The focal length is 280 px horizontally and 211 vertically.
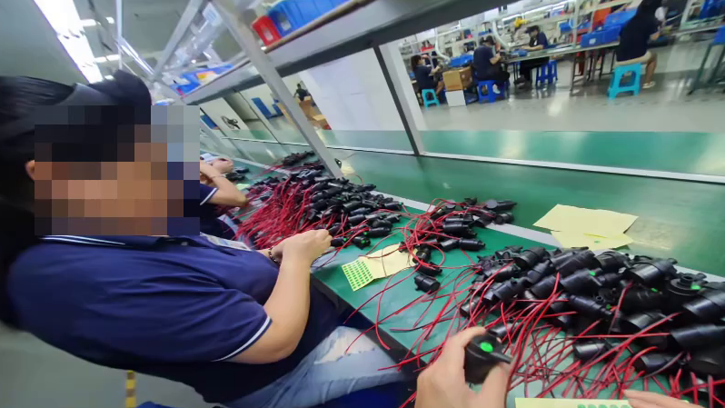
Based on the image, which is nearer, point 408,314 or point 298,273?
point 408,314

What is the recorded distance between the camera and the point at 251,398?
637mm

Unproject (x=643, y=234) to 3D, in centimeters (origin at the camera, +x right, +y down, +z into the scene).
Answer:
(56.6, 6.6, 45.6)

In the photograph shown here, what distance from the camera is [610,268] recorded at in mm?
316

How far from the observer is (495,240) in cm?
60.8

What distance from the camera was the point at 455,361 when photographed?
0.190 metres

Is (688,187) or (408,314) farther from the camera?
(688,187)

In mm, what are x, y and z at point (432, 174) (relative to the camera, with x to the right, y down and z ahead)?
(350, -201, 1484)

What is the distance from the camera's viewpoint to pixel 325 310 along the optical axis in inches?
30.77

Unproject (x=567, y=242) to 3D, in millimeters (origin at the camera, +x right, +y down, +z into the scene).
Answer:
(425, 96, 511)

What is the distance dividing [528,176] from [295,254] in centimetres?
87.1

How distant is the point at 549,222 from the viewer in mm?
604

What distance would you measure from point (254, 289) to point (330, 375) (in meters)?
0.327

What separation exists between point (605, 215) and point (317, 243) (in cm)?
66.7

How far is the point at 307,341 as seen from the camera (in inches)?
26.69

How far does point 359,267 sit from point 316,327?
23.5 cm

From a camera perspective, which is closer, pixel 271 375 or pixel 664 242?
pixel 664 242

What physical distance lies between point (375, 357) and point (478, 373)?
52.3 centimetres

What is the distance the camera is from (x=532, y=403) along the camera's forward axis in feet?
0.823

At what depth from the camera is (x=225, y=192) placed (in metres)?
1.517

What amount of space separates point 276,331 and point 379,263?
27.8cm
